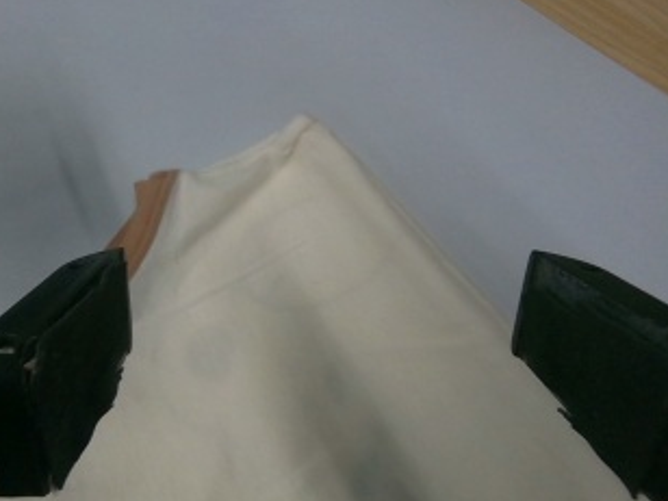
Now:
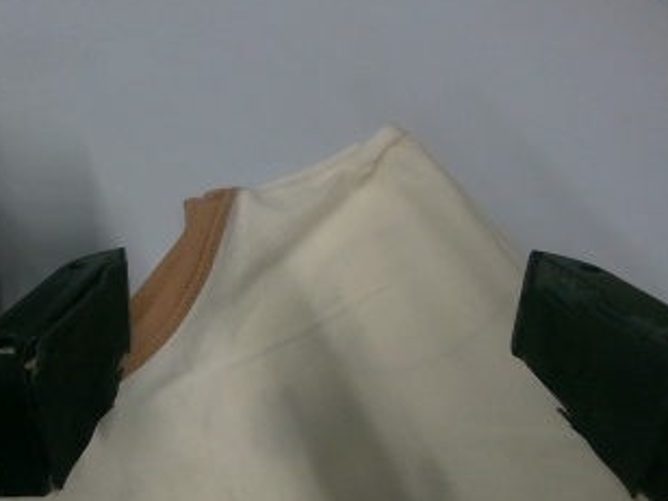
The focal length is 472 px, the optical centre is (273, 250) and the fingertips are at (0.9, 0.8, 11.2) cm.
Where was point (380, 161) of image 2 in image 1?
[296, 144]
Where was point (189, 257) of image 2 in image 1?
[137, 225]
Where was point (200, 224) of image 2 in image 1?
[146, 199]
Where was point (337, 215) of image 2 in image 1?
[261, 189]
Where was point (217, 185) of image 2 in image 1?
[159, 167]
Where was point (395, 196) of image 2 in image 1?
[309, 171]
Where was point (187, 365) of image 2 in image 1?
[138, 314]
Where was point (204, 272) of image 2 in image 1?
[151, 236]
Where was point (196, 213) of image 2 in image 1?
[143, 191]
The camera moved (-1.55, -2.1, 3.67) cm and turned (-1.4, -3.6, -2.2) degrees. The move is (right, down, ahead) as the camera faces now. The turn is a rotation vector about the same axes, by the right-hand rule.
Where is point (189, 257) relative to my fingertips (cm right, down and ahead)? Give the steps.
Same point in image 1: (137, 225)
Lens distortion: small
Without the rotation = (137, 225) rotated by (1.4, 3.6, 2.2) degrees = (170, 209)
Parallax in y = 209 - 257 = -48 px
Pixels from centre = 209 - 250 = -41 px
Depth = (focal length · move down - pixels from centre · move ahead) / parallax = (472 · (-2.1) - (-41) · 3.67) / (-48) = (-991.2 - (-150.47)) / (-48) = -840.73 / (-48) = 17.5 cm
Right of the camera = (x - centre x) · depth / focal length = (189 - 273) · 17.5 / 472 = -3.1 cm
Down from the camera = (y - centre y) · depth / focal length = (257 - 250) · 17.5 / 472 = 0.3 cm
Offset = (right, down, depth) - fingertips = (-3.1, 0.3, 17.5) - (0.9, 0.8, 11.2) = (-4.0, -0.5, 6.3) cm
Is that point where the fingertips would close? no
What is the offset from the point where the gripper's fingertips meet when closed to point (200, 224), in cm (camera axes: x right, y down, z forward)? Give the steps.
Same point in image 1: (146, 199)
Lens distortion: small
Without the rotation = (146, 199) rotated by (1.4, 3.6, 2.2) degrees = (179, 184)
Parallax in y = 184 - 224 = -40 px
Pixels from centre = 184 - 250 = -66 px
Depth = (focal length · move down - pixels from centre · move ahead) / parallax = (472 · (-2.1) - (-66) · 3.67) / (-40) = (-991.2 - (-242.22)) / (-40) = -748.98 / (-40) = 18.7 cm
Right of the camera = (x - centre x) · depth / focal length = (200 - 273) · 18.7 / 472 = -2.9 cm
Down from the camera = (y - centre y) · depth / focal length = (224 - 250) · 18.7 / 472 = -1.0 cm
Offset = (right, down, depth) - fingertips = (-2.9, -1.0, 18.7) - (0.9, 0.8, 11.2) = (-3.8, -1.8, 7.5) cm
Is that point where the fingertips would close? no
